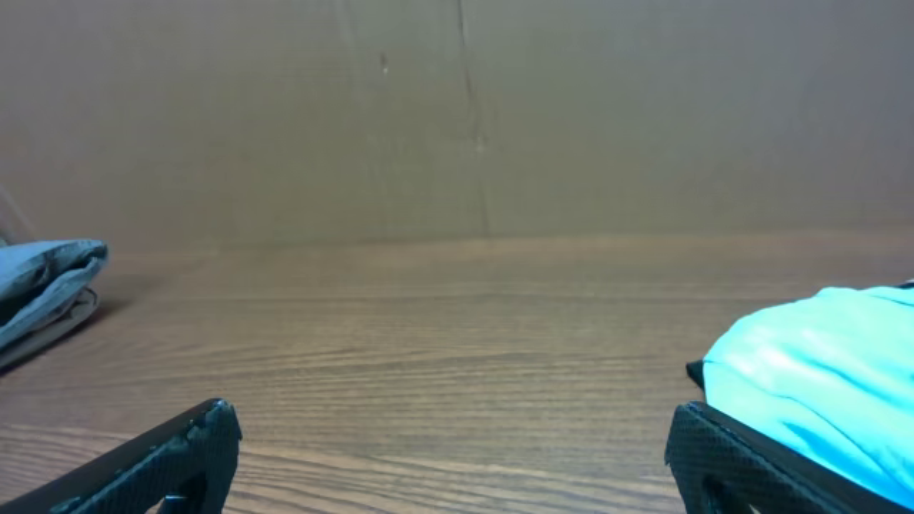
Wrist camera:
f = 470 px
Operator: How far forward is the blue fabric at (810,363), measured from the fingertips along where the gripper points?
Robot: ~180 mm
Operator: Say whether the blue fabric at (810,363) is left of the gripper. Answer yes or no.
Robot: No
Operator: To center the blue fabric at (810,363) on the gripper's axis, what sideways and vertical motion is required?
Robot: Right by 239 mm, down by 123 mm
